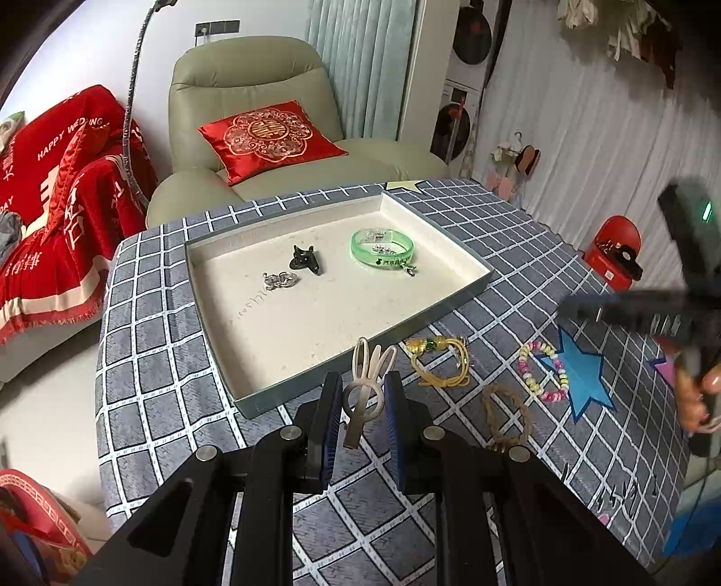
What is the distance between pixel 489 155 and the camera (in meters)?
2.015

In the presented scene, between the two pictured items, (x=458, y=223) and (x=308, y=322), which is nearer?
(x=308, y=322)

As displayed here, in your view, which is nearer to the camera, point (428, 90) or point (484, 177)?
point (428, 90)

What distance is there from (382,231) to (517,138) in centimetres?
224.0

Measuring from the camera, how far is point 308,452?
0.232ft

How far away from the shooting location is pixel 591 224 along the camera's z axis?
1.610 metres

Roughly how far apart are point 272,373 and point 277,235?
0.644ft

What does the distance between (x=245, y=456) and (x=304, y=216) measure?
323 mm

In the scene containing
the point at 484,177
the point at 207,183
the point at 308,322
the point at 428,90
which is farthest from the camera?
the point at 484,177

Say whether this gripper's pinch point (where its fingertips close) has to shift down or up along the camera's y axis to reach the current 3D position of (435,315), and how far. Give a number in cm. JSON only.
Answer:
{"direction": "up", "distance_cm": 2.8}

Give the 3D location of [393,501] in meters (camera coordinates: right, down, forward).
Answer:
(0.020, 0.130, 0.154)

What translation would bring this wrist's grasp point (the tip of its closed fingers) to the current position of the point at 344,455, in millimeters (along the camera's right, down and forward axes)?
(-13, 68, 44)

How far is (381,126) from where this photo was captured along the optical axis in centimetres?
108.0

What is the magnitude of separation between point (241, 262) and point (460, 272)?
263 millimetres

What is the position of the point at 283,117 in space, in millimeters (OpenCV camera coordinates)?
(-292, -691, 807)

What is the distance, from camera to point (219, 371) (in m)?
0.167

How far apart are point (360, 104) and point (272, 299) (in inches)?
49.29

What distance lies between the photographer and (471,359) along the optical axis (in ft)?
0.800

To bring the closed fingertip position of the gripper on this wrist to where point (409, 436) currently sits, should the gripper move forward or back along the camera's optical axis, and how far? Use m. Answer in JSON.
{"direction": "back", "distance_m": 0.054}

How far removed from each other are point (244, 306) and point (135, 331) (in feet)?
0.402

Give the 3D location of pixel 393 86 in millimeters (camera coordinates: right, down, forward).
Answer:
(133, -985, 943)

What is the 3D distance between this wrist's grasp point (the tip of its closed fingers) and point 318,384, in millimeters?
87

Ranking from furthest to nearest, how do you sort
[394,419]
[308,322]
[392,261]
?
[392,261], [308,322], [394,419]

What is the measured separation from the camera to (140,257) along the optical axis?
284 mm

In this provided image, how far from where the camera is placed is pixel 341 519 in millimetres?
142

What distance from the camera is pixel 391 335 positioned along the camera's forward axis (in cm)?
22.3
